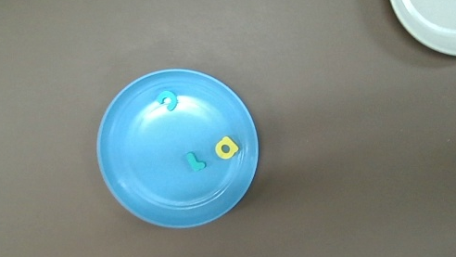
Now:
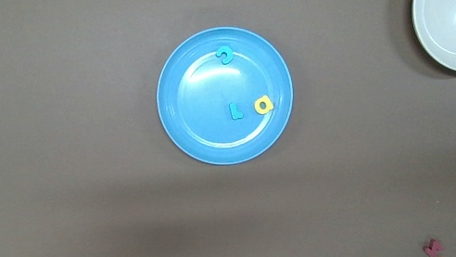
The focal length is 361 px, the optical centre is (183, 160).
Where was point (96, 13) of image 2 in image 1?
[17, 84]
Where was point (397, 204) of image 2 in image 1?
[419, 231]
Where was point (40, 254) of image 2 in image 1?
out of view
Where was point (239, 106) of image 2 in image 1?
[198, 154]
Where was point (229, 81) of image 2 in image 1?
[180, 128]
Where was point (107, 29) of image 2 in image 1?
[33, 98]
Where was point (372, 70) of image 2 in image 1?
[354, 78]
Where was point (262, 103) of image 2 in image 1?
[224, 146]
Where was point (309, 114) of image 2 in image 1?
[284, 146]
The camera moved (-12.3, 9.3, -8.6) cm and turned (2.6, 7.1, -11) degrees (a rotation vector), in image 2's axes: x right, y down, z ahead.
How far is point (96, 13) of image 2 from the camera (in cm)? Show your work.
Same point in image 1: (17, 84)
Lens distortion: small
Corrected for the turn = (17, 84) rotated by (-2.6, -7.1, 11) degrees = (-21, 60)
Shift in x = -21 - 96 = -117 px
Pixels from centre = -21 - 183 = -204 px
Depth = (focal length × move right - pixels from centre × move ahead) / shift = (361 × (-12.3) - (-204) × (-8.6)) / (-117) = (-4440.3 - 1754.4) / (-117) = -6194.7 / (-117) = 52.9 cm
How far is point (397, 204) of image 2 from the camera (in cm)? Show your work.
Same point in image 1: (419, 231)
Lens distortion: small
Corrected for the turn = (419, 231) rotated by (-2.6, -7.1, 11) degrees = (344, 280)
Shift in y = 280 - 204 = 76 px
Pixels from centre = 280 - 160 = 120 px
Depth = (focal length × move down - pixels from centre × move ahead) / shift = (361 × 9.3 - 120 × (-8.6)) / 76 = (3357.3 - (-1032)) / 76 = 4389.3 / 76 = 57.8 cm
